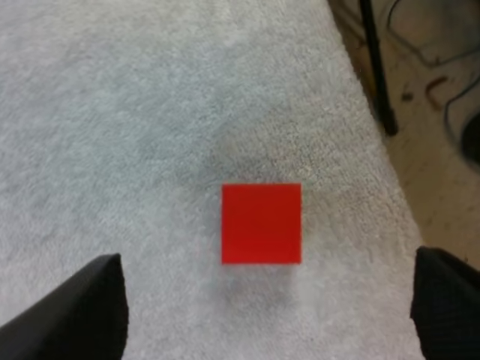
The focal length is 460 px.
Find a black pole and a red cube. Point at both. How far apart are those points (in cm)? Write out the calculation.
Black pole: at (375, 63), depth ≈ 92.6 cm
Red cube: at (262, 223), depth ≈ 22.3 cm
Gap across the image ≈ 36.9 cm
Depth gap = 92.6 - 22.3 = 70.3 cm
Straight-line distance = √(gap across the image² + depth gap²) = √(36.9² + 70.3²) = 79.4 cm
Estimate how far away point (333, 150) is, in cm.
26.5
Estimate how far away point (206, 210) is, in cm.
26.1
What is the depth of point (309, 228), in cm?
26.0
